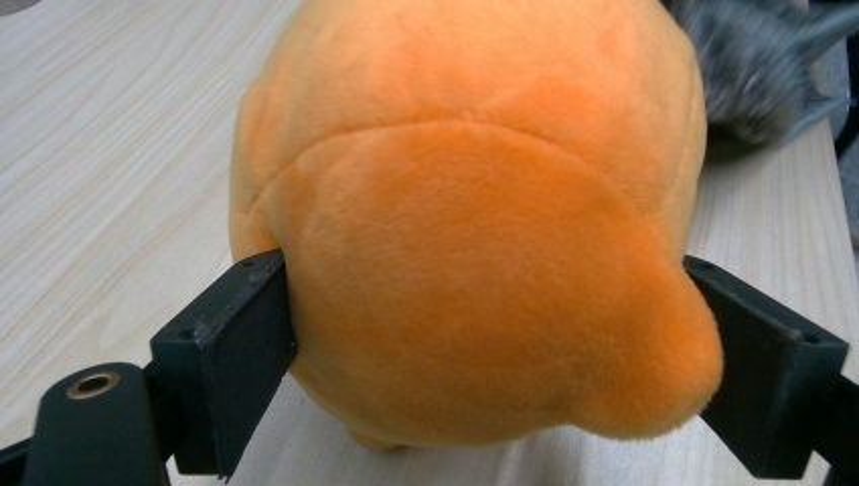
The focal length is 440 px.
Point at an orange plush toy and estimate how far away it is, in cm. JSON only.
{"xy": [469, 138], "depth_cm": 6.3}
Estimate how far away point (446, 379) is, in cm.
7.1
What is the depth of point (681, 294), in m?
0.06
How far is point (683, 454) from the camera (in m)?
0.13
